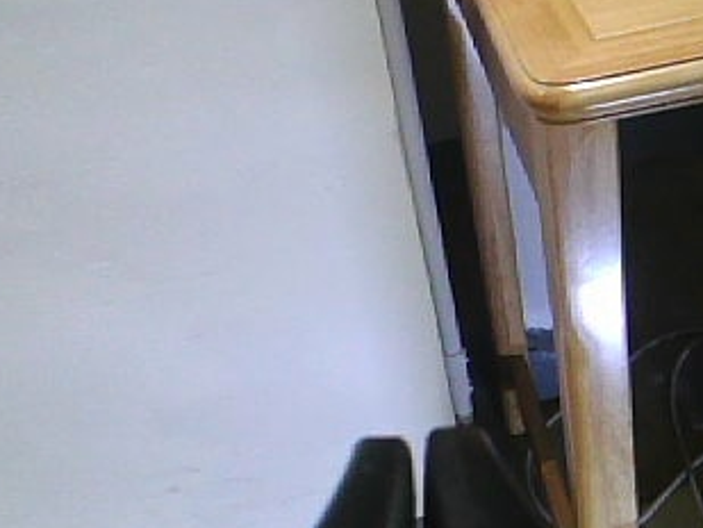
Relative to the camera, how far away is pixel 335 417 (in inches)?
42.42

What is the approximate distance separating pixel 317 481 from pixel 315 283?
0.813 feet

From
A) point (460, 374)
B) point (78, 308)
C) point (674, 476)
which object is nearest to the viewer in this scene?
point (78, 308)

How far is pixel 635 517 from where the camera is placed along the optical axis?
78.5 cm

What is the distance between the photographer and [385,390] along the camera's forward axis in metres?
1.062

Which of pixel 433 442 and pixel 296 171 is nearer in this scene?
pixel 433 442

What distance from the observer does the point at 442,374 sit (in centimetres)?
105.7

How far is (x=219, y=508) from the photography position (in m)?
1.138

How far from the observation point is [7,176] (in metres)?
0.892

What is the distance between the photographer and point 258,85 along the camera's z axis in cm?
86.3

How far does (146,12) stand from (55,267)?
0.243m

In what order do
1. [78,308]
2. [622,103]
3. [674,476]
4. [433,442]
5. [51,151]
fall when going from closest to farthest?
[433,442] → [622,103] → [51,151] → [78,308] → [674,476]

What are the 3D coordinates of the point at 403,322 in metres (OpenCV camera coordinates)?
(0.047, 0.052, 1.013)

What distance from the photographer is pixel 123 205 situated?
0.917 metres

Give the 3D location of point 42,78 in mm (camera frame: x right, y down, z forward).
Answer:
(-228, -137, 846)

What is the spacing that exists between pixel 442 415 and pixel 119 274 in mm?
341

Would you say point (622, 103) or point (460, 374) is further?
point (460, 374)

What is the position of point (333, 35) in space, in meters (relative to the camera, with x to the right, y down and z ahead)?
(-0.013, -0.172, 0.843)

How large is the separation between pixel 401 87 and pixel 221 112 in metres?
0.142

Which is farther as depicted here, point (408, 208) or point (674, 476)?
point (674, 476)

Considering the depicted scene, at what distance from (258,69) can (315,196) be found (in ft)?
0.408

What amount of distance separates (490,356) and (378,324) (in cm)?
37.8

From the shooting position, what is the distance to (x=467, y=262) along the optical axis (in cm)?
132.5
